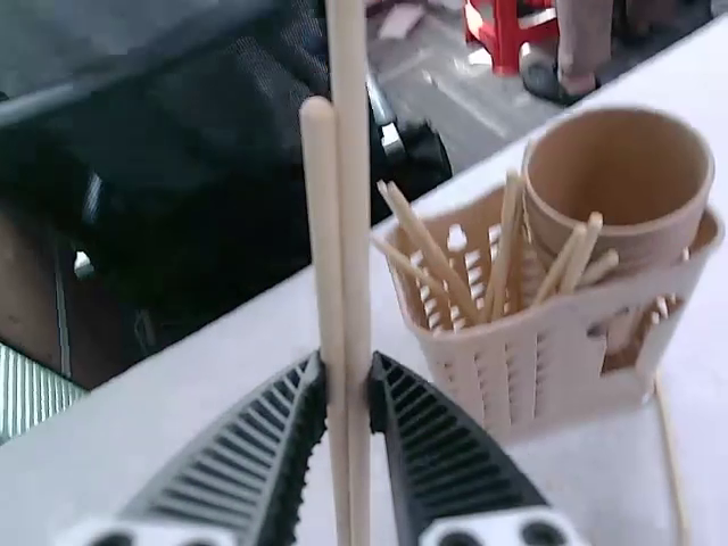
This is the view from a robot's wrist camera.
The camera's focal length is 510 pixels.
measured depth of the cups seen at <620, 183> - 26.6 centimetres.
distance camera to the spot at pixel <447, 46> - 194.5 centimetres.
the spot at pixel <261, 460> or the basket seen at <546, 342> in front - The spot at pixel <261, 460>.
